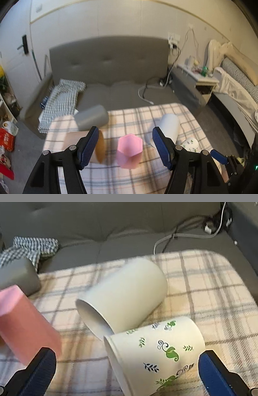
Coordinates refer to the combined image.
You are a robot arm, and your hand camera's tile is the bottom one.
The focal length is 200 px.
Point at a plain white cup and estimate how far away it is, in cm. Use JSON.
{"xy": [123, 302], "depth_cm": 20.8}
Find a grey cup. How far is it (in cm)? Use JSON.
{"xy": [12, 279], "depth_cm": 30.6}
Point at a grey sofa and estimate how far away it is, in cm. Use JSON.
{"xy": [115, 207], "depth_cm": 84.0}
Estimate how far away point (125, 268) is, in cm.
23.9
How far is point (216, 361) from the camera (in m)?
0.093
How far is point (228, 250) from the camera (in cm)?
69.7
